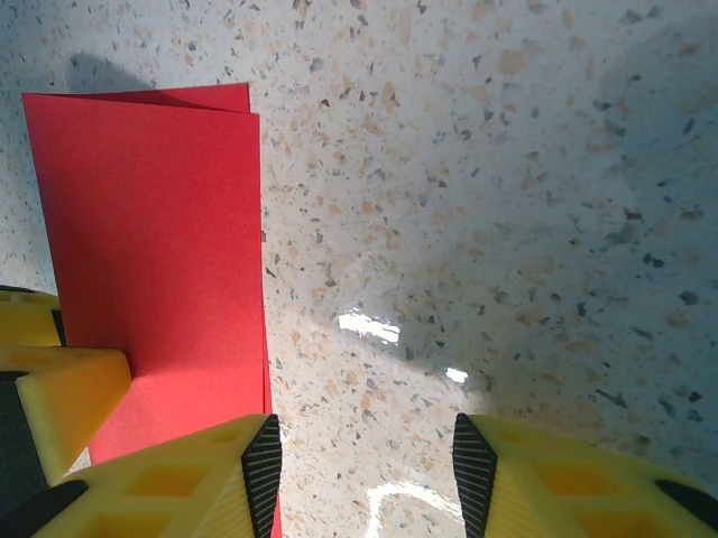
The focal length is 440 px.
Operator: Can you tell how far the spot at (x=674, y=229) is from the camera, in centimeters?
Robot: ~6.8 centimeters
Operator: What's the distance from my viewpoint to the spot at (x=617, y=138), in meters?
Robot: ~0.069 meters
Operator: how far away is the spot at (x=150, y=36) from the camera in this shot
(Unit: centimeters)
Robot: ~12.3 centimeters
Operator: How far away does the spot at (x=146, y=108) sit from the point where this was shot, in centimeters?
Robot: ~12.6 centimeters
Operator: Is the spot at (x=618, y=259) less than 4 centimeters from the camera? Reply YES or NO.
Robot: NO
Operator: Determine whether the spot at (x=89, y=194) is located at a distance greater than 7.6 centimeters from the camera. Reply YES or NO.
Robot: YES
